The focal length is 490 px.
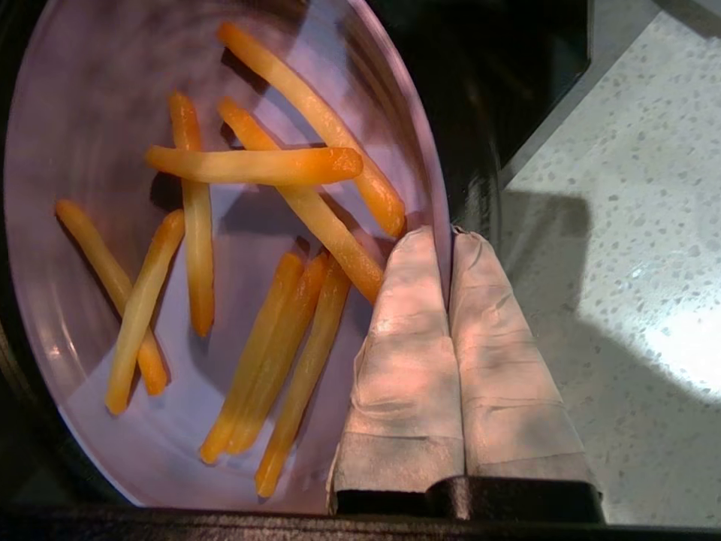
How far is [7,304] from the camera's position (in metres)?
0.20

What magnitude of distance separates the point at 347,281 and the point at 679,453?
0.534 feet

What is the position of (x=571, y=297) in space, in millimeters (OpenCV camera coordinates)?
(94, 12, 210)

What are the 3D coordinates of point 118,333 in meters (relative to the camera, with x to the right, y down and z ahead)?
(-0.100, 0.026, 0.208)

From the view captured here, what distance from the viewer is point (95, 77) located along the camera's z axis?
0.600 ft

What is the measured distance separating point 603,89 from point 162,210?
7.47 inches

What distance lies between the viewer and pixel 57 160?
193 mm

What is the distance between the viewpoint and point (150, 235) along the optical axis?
0.666 ft

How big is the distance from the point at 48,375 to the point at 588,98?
0.25 metres

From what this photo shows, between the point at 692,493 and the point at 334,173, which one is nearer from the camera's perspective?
the point at 334,173

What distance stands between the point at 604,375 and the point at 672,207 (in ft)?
0.25

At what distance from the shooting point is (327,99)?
6.04 inches

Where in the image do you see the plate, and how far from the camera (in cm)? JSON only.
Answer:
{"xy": [93, 136], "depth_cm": 19.3}

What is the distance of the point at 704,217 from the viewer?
0.19 meters

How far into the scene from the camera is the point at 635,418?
0.20 metres

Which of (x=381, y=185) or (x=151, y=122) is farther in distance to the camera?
(x=151, y=122)

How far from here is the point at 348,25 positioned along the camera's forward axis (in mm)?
136
